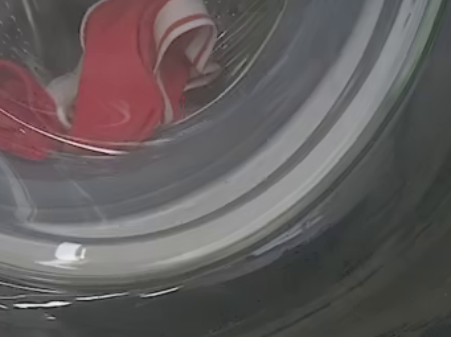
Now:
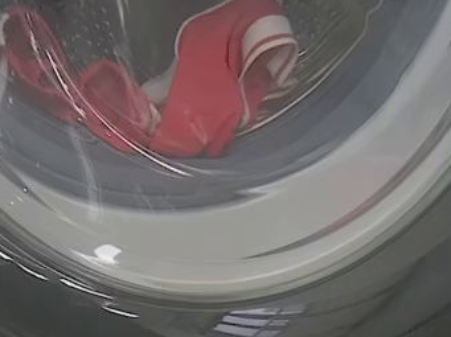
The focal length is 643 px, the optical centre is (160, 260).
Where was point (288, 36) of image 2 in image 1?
[204, 17]
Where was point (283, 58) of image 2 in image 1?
[201, 43]
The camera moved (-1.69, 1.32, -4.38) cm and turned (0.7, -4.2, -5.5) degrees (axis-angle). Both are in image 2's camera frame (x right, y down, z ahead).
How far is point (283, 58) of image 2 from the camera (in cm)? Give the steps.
Match in image 1: (201, 43)
Lens distortion: small
Without the rotation = (201, 43) rotated by (-0.7, 4.2, 5.5) degrees = (269, 57)
Parallax in x = 269 - 283 = -14 px
Pixels from centre = 269 - 160 = 109 px
Depth = (focal length * move right - pixels from centre * move ahead) / parallax = (643 * (-1.69) - 109 * (-4.38)) / (-14) = (-1086.67 - (-477.42)) / (-14) = -609.25 / (-14) = 43.5 cm
